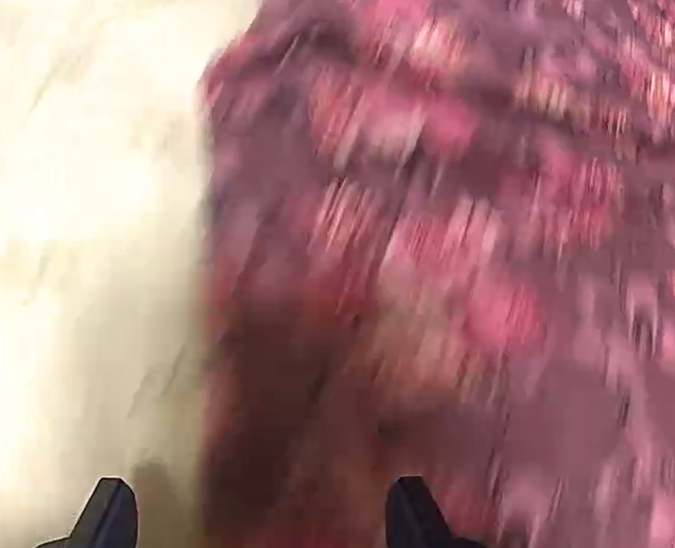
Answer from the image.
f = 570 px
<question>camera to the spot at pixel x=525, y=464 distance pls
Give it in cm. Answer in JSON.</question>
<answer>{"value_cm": 15.6}</answer>
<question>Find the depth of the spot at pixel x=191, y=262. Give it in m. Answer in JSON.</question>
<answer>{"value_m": 0.168}</answer>
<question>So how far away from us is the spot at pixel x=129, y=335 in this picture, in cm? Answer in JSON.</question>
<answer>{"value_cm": 15.4}</answer>
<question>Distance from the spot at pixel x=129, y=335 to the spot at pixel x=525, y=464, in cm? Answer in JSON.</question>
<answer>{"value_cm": 12.1}</answer>
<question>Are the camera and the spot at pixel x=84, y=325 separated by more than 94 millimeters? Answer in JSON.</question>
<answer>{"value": true}</answer>
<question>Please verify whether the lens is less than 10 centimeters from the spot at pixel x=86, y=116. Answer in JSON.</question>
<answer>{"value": false}</answer>
